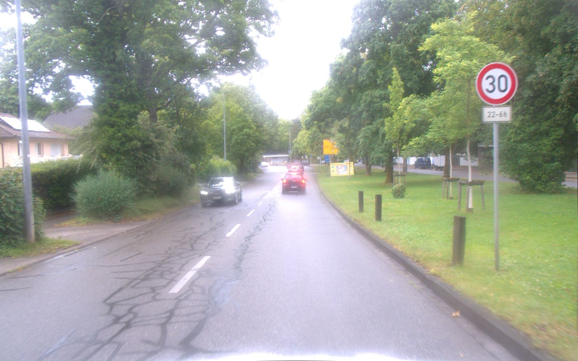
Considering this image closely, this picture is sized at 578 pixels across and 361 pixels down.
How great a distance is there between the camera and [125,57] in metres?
17.3

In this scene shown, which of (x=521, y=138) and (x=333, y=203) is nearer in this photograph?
(x=333, y=203)

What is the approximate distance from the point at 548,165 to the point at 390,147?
481 inches

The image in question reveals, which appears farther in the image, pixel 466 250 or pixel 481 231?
pixel 481 231

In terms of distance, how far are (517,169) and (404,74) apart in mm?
14175

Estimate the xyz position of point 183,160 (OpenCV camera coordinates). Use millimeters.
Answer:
(-6247, -945, 27575)

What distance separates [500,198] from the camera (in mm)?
21361

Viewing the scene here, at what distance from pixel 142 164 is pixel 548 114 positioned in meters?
20.0

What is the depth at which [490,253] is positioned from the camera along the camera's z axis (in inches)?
336

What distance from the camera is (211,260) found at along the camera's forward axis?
8.66m

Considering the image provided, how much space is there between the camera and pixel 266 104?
6447 centimetres

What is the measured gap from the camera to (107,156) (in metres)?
18.5

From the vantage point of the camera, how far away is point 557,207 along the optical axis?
16.9 meters

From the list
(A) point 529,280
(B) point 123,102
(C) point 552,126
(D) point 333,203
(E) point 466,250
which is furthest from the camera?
(C) point 552,126

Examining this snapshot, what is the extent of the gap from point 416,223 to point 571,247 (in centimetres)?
438

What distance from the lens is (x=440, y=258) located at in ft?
25.5

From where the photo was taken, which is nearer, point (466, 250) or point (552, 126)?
point (466, 250)

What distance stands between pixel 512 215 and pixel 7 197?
13736 mm

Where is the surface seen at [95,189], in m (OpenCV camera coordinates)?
(-7.17, 0.41, 17.56)

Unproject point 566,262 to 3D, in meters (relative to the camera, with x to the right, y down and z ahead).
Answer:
(4.31, 1.28, 7.69)

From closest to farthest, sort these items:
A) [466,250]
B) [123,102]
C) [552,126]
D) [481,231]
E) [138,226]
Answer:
[466,250]
[481,231]
[138,226]
[123,102]
[552,126]

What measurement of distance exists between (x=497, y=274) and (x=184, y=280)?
4382 mm

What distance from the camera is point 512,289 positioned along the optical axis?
5.87 meters
